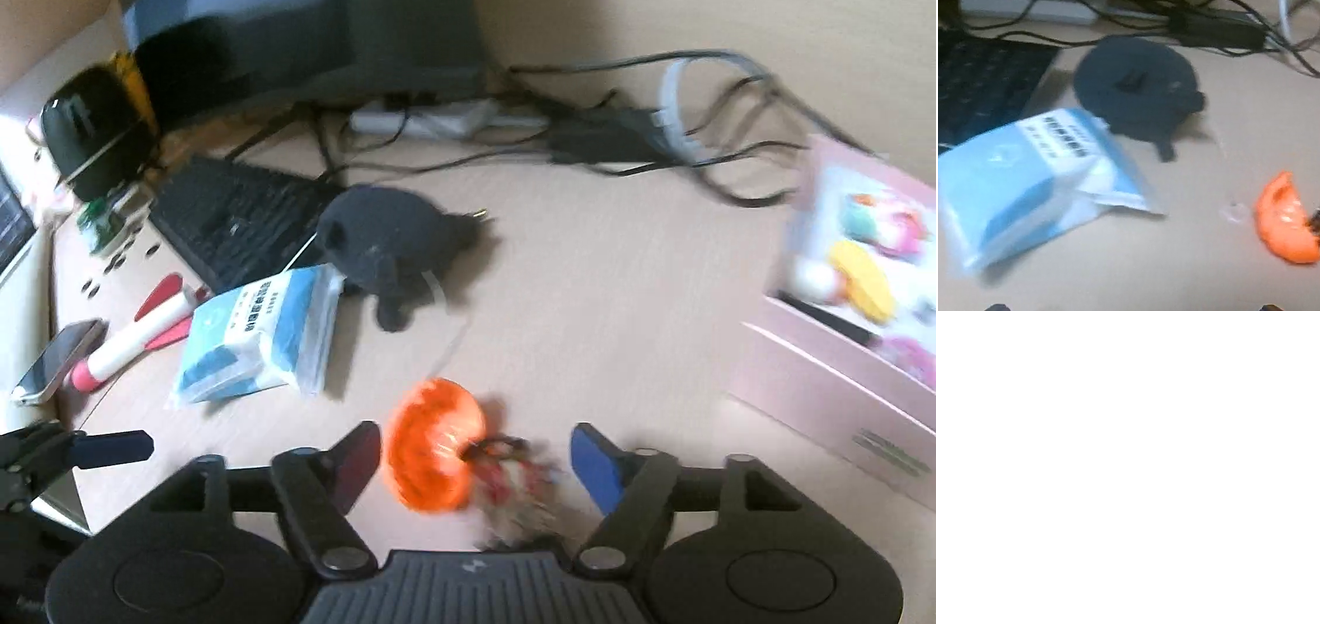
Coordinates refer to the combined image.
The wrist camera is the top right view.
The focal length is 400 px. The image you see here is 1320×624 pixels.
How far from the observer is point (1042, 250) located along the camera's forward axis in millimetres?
214

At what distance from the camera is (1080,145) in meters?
0.22

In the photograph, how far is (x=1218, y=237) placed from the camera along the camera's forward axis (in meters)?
0.23

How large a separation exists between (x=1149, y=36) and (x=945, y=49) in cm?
22.9

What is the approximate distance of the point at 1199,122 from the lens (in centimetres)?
32.5

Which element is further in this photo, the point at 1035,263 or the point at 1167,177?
the point at 1167,177

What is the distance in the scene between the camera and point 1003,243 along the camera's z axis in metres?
0.19

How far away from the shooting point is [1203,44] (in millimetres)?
438

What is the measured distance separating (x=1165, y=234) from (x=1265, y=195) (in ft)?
0.22

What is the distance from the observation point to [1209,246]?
22.9 cm

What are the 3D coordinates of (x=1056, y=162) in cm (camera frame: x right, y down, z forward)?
(-3.7, 0.3, 20.3)

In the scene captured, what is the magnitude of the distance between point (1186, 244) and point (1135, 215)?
0.04m

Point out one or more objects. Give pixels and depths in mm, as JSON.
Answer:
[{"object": "orange translucent shell charm", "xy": [1289, 223], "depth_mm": 221}, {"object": "blue-and-white plastic-wrapped tissue pack", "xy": [1036, 186], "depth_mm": 195}, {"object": "flat round black pouch", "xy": [1137, 88], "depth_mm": 259}]

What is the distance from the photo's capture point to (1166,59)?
26.9cm

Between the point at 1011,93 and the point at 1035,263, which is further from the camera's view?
the point at 1011,93

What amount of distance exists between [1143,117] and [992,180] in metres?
0.11

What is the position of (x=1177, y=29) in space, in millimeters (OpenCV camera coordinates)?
(54, -144, 436)
